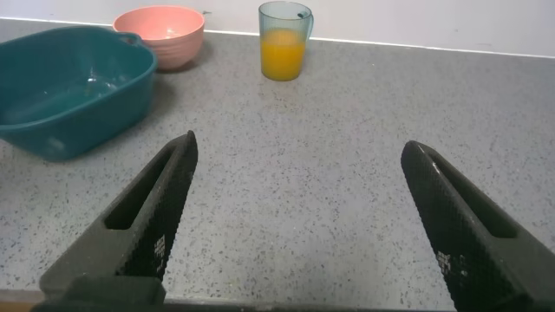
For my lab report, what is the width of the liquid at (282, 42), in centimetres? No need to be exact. 7 cm
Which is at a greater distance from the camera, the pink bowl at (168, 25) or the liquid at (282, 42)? the pink bowl
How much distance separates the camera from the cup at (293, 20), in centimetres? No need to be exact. 42 cm
